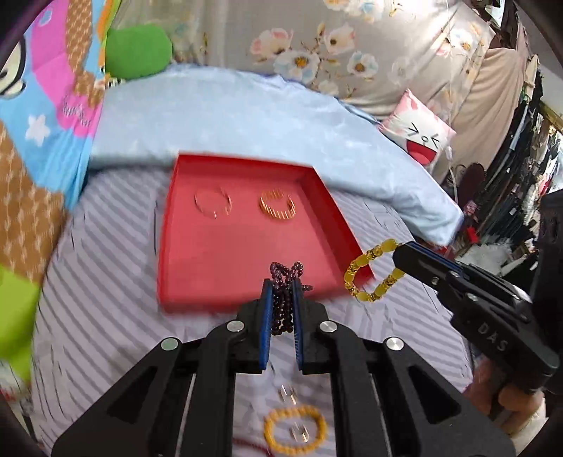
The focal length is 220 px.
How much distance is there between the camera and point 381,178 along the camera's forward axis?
20.62 inches

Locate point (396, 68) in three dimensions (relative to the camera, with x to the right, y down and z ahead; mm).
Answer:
(619, -867, 807)

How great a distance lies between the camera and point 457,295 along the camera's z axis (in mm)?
84

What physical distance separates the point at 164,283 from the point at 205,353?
0.573ft

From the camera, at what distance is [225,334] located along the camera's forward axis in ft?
0.23

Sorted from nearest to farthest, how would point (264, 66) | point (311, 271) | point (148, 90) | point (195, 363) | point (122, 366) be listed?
point (195, 363) → point (122, 366) → point (311, 271) → point (148, 90) → point (264, 66)

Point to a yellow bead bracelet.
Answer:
(369, 272)

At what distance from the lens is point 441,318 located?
299 mm

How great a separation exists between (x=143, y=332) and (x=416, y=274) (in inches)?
9.70

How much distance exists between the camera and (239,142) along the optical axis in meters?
0.40

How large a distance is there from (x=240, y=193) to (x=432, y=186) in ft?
2.62

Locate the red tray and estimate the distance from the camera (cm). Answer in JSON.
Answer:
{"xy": [246, 253], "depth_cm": 27.6}

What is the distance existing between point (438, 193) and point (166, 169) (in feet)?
3.00

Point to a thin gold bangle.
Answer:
(212,203)

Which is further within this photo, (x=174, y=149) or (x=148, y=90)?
(x=148, y=90)

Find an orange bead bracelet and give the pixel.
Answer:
(295,429)

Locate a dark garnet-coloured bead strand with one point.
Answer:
[285, 281]

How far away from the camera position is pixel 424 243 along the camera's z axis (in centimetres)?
59.8

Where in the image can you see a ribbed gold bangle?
(277, 208)

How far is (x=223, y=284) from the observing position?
0.24 meters

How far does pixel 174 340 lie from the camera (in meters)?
0.07

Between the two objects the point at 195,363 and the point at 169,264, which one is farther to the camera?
the point at 169,264

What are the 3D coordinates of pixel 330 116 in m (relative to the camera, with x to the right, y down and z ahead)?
(0.195, -0.457, 0.781)
